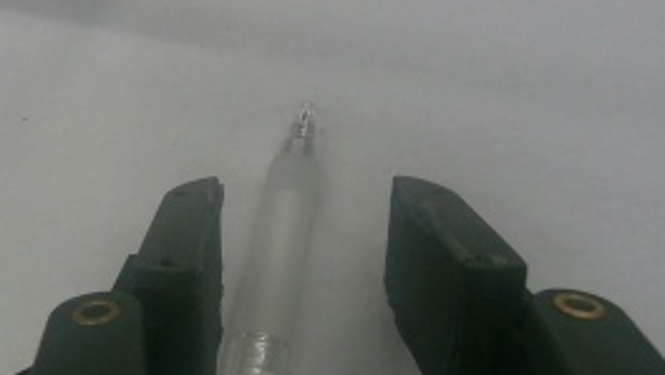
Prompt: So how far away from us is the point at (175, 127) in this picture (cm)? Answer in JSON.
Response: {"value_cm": 13}

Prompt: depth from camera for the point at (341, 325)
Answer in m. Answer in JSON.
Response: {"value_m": 0.11}

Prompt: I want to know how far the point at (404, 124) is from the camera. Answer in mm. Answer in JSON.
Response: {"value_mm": 134}

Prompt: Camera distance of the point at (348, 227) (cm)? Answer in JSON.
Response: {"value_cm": 12}

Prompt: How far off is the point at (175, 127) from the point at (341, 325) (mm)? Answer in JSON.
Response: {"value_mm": 62}

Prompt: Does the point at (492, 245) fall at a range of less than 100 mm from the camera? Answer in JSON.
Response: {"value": true}

